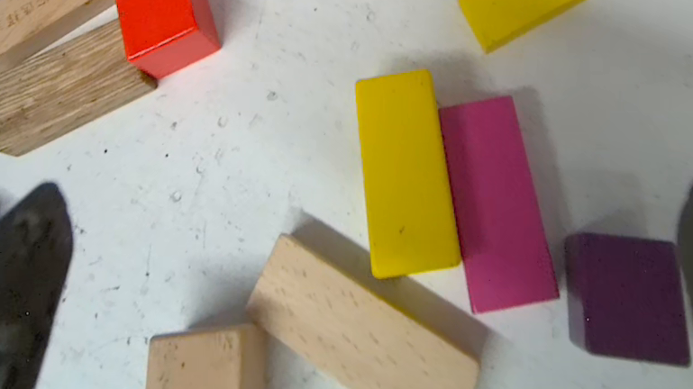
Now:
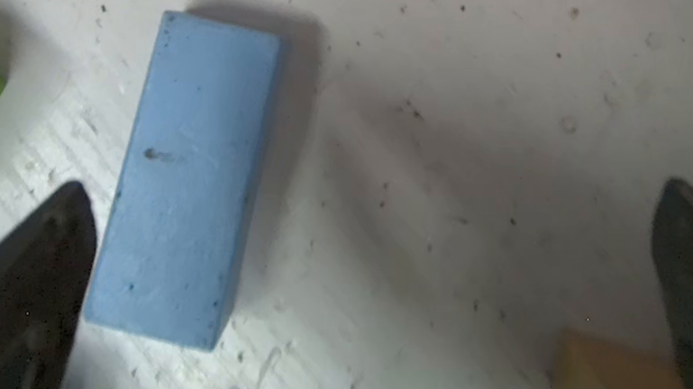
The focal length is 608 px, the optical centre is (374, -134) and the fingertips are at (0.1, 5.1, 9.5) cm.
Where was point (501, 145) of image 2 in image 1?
[136, 227]
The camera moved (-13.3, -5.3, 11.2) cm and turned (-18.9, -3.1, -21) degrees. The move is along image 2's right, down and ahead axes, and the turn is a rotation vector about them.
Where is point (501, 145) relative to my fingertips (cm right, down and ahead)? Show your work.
Match in image 1: (136, 227)
Lens distortion: small
Without the rotation = (136, 227) rotated by (18.9, 3.1, 21) degrees = (129, -94)
Shift in x = 129 - 501 = -372 px
Pixels from centre = 129 - 374 = -245 px
Depth = (focal length * move right - pixels from centre * move ahead) / shift = (608 * (-13.3) - (-245) * 11.2) / (-372) = (-8086.4 - (-2744)) / (-372) = -5342.4 / (-372) = 14.4 cm
Right of the camera: about 3.0 cm
Down from the camera: about 6.2 cm
Offset = (right, down, depth) - fingertips = (3.0, 6.2, 14.4) - (0.1, 5.1, 9.5) = (2.9, 1.1, 4.9) cm
Would the fingertips close on that exact spot? no
